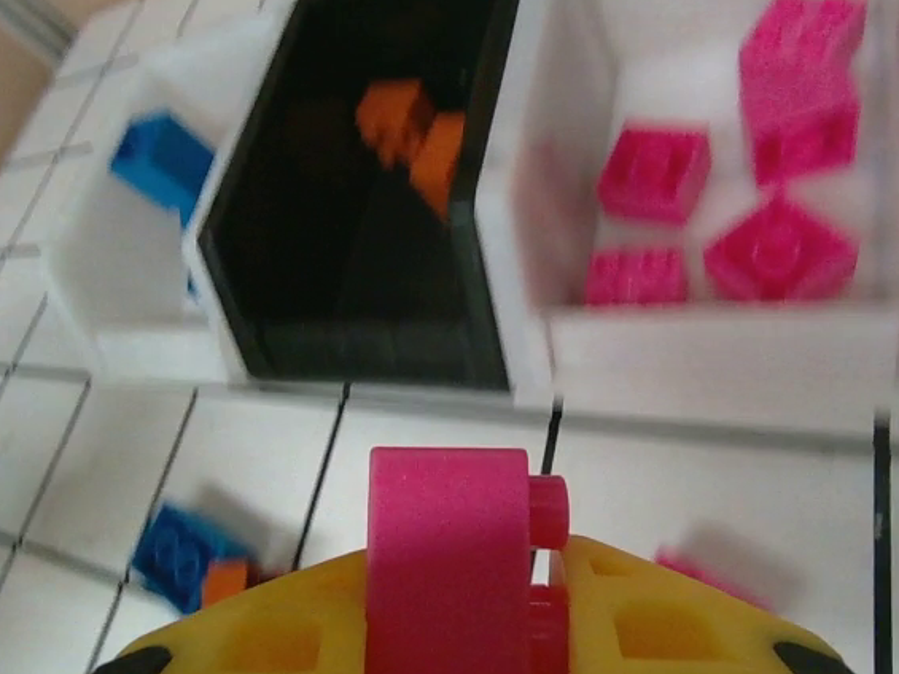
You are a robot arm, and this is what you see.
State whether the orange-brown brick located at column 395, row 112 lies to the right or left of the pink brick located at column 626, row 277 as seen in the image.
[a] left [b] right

a

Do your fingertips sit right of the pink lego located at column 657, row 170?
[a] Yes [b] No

b

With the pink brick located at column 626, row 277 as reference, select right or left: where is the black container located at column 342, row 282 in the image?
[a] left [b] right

a

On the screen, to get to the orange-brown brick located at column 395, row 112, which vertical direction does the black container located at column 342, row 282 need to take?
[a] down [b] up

b

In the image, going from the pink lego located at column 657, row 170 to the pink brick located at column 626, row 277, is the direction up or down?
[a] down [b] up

a

